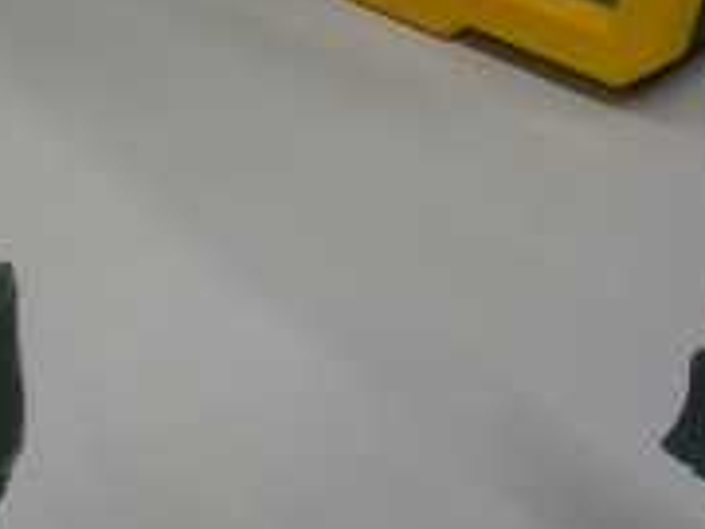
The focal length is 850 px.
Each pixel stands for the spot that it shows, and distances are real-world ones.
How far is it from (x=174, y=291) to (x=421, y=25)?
154 mm

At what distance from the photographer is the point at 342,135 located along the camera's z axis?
0.256 metres

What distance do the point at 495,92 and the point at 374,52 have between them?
1.82 inches

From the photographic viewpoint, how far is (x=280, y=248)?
216 mm

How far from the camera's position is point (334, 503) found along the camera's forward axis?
0.527 ft

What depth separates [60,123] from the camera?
258mm

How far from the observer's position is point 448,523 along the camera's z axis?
0.158 m

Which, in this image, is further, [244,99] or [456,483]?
[244,99]

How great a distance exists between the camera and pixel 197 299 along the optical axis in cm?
20.1

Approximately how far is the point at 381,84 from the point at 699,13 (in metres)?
0.095

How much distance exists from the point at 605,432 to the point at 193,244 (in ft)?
0.350

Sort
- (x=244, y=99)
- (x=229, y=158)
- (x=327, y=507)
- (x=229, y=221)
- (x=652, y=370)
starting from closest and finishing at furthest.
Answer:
(x=327, y=507) < (x=652, y=370) < (x=229, y=221) < (x=229, y=158) < (x=244, y=99)

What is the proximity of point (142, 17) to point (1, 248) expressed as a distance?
0.136 meters

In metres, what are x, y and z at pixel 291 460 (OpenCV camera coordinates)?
(-0.012, 0.038, 0.167)

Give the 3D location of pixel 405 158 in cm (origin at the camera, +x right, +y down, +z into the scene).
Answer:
(1.5, -3.0, 24.7)

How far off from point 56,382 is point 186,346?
29 millimetres

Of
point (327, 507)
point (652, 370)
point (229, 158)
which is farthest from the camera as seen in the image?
point (229, 158)

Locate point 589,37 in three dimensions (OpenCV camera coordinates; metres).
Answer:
(0.070, -0.068, 0.261)

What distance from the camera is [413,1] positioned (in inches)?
11.99

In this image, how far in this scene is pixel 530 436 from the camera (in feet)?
0.571

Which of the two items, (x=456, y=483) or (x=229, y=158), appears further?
(x=229, y=158)

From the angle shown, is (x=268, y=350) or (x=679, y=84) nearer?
(x=268, y=350)

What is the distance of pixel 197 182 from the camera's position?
0.236 m
